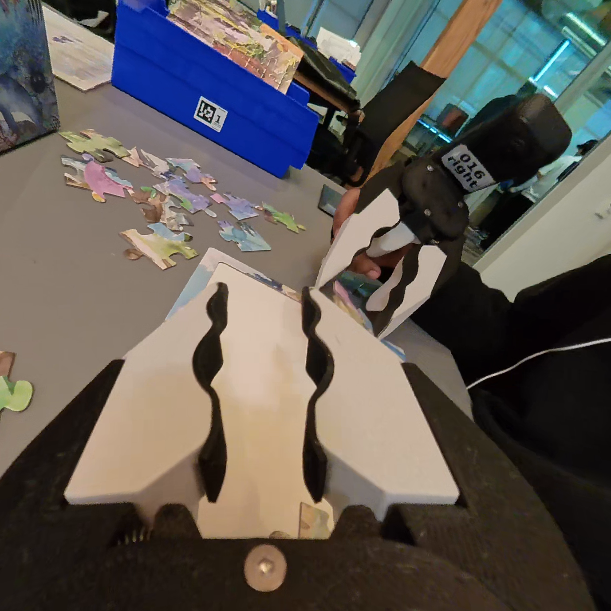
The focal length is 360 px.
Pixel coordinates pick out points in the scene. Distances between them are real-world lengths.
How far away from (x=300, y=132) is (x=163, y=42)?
0.666 feet

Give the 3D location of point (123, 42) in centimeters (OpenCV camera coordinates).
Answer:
(-23.2, -33.1, 44.7)

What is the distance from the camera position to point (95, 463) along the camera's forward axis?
63 mm

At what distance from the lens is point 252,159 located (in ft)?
1.797

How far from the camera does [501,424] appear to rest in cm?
34.2

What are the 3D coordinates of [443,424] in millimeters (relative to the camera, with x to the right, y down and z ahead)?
(29, 26, 79)

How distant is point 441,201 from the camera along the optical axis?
307mm

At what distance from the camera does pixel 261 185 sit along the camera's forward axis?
0.504 metres

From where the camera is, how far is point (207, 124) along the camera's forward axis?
513 millimetres

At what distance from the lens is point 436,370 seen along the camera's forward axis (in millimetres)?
389

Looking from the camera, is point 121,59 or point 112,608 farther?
point 121,59

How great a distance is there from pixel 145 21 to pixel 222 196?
243 millimetres

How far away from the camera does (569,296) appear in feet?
1.342

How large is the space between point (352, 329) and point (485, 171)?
241 mm

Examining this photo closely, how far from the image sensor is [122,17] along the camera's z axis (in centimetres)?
43.2

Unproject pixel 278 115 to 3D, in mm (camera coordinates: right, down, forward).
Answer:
(-42, -263, 510)

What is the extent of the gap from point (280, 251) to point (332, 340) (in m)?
0.290

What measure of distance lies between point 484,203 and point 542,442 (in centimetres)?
476.6

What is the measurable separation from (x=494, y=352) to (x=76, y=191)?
467 millimetres
